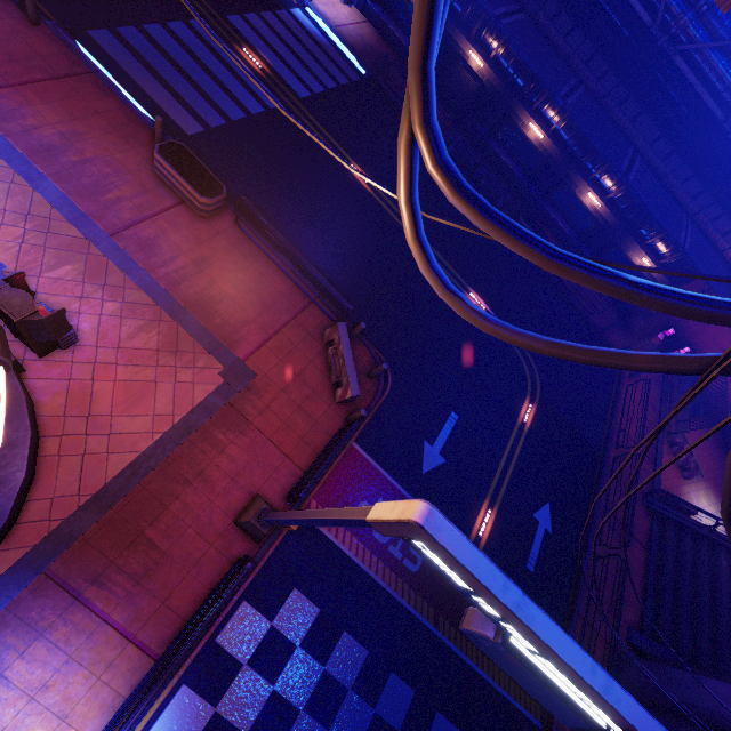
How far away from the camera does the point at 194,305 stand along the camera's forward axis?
10688mm

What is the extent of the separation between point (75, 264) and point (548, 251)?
1130 cm

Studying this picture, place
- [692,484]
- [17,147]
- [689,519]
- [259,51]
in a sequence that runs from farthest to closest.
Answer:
1. [692,484]
2. [689,519]
3. [259,51]
4. [17,147]

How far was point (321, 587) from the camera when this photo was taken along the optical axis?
988 centimetres

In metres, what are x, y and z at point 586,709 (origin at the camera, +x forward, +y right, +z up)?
(4.59, 2.78, -4.32)

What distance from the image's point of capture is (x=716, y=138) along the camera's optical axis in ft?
55.5

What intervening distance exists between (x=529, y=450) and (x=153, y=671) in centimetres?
1425

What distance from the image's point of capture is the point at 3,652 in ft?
22.1

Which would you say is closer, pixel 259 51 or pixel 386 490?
pixel 386 490

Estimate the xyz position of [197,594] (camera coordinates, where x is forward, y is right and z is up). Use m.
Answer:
(8.39, -3.87, -5.26)

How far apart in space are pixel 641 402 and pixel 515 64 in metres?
19.9

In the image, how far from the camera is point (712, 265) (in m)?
17.7

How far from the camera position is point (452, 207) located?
19.3m

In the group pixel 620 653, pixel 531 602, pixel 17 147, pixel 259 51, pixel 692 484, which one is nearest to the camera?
pixel 531 602

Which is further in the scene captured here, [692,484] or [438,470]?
[692,484]

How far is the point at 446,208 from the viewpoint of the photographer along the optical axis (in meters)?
19.0

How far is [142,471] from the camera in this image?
868cm

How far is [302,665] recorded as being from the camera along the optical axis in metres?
9.06

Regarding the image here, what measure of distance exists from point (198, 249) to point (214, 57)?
9512mm

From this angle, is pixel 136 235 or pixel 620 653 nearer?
pixel 136 235

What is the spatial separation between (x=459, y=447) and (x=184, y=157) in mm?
13438

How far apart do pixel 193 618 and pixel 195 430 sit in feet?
13.9

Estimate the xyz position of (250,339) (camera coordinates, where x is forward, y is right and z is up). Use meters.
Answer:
(11.15, -3.50, 0.78)
